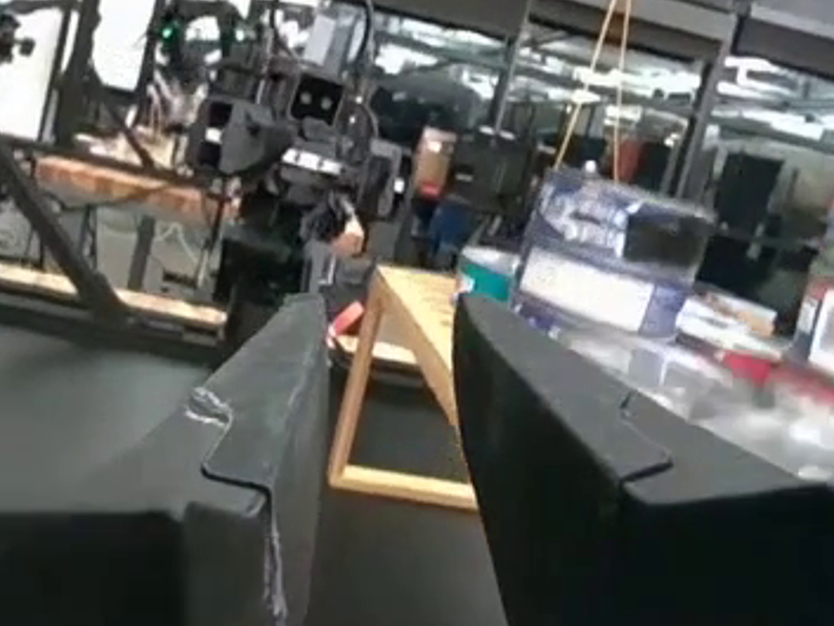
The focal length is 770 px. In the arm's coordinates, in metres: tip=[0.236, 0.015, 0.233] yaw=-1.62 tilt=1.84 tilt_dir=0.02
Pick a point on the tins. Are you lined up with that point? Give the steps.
Tins: at (627, 246)
Where the gripper would land, going straight down: below the image
Error right in the image ≈ 0.132 m
Error up in the image ≈ 0.255 m
Image right, in the arm's axes = (cos(yaw), sin(yaw)) = (cos(-1.62), sin(-1.62)) = (-0.049, -0.999)
Image up, in the arm's axes = (-sin(yaw), cos(yaw)) = (0.999, -0.049)
Move = error right × image right + error up × image up = 0.132 × (-0.049, -0.999) + 0.255 × (0.999, -0.049) = (0.248, -0.144) m
Goal = tip + move = (0.236, 0.015) + (0.248, -0.144) = (0.484, -0.129) m
Distance to move = √(0.248² + (-0.144)²) = 0.287 m
Lined up (within 0.02 m)? 0.287 ≥ 0.02, so no
